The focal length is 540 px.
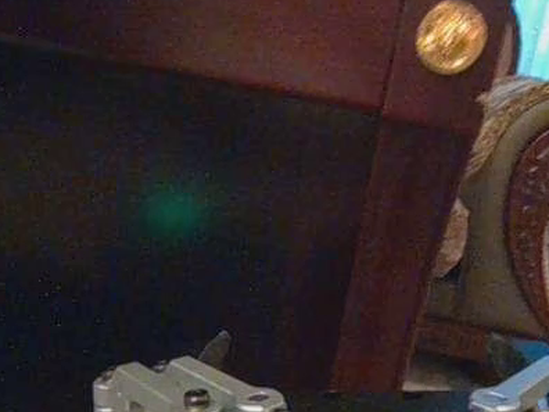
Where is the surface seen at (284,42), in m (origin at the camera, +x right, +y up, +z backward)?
(0.008, 0.110, -0.368)

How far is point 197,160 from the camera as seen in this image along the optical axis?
437mm

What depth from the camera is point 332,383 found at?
0.499 m

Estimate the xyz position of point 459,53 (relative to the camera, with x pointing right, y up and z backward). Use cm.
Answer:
(11.9, 9.8, -33.8)

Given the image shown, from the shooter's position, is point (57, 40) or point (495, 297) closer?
point (57, 40)

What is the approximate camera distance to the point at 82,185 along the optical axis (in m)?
0.461

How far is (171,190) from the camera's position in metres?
0.453

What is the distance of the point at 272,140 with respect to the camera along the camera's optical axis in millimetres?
416

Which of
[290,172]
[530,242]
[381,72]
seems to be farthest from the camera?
[530,242]

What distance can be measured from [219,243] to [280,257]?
5.3 centimetres

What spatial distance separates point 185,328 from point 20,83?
0.241 m

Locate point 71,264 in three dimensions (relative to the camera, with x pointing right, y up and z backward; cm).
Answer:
(-17.4, -5.1, -48.7)

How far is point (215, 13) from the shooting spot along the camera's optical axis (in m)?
0.372

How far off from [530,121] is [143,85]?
2.984ft

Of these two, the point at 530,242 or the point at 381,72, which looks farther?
the point at 530,242

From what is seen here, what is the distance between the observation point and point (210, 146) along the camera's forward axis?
1.406ft

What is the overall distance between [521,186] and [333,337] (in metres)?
0.789

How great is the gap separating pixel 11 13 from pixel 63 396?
339 mm

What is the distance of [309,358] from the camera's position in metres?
0.497

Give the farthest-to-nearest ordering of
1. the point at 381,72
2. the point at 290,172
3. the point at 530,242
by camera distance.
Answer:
the point at 530,242
the point at 290,172
the point at 381,72

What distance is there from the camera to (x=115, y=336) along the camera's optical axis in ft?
1.657

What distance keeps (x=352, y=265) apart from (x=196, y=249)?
135 mm

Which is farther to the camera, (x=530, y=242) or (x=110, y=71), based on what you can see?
(x=530, y=242)
